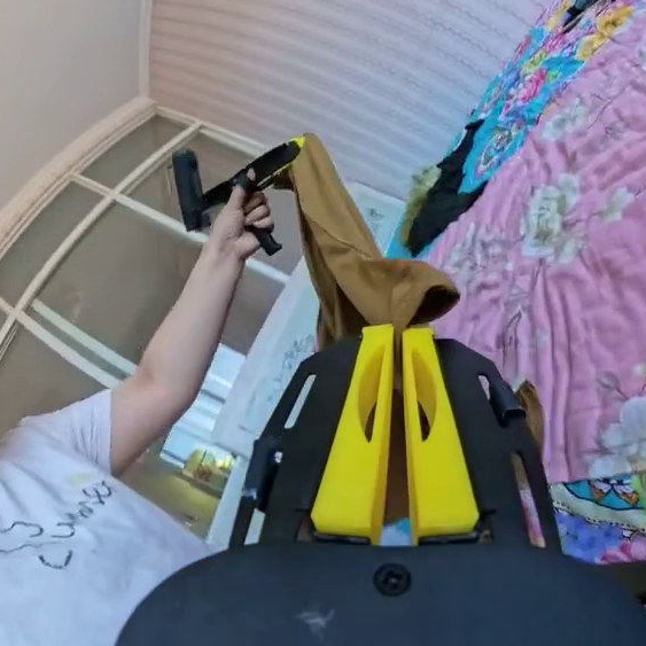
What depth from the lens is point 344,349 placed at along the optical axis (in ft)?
0.34

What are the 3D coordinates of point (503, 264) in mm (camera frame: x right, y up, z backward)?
(299, 101, -478)

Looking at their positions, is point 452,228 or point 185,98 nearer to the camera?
point 452,228

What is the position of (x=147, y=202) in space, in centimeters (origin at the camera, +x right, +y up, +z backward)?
(-120.2, 78.6, -195.0)

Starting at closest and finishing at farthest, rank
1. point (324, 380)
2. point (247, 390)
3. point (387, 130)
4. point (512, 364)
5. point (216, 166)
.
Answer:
1. point (324, 380)
2. point (512, 364)
3. point (247, 390)
4. point (387, 130)
5. point (216, 166)

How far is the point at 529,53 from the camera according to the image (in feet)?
2.53

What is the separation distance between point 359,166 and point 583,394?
6.726 ft

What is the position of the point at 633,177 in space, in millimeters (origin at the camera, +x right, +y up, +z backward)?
(332, 168, -221)

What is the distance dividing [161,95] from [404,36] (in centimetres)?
193.6

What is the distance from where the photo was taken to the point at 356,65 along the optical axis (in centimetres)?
144.8

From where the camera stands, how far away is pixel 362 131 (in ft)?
5.77

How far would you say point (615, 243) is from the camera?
233 millimetres

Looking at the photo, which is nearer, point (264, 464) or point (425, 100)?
point (264, 464)

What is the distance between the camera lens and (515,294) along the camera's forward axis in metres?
0.41

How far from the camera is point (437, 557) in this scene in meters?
0.04

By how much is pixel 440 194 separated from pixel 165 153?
2.00 meters

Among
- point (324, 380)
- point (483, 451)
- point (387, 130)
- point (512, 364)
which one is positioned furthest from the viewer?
point (387, 130)

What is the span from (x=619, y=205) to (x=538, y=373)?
21.5cm

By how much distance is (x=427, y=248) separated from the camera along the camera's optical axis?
1.02m

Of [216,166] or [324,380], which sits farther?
[216,166]

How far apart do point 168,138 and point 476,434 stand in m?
2.90

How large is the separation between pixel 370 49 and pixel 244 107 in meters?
0.98

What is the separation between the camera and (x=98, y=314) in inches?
65.73
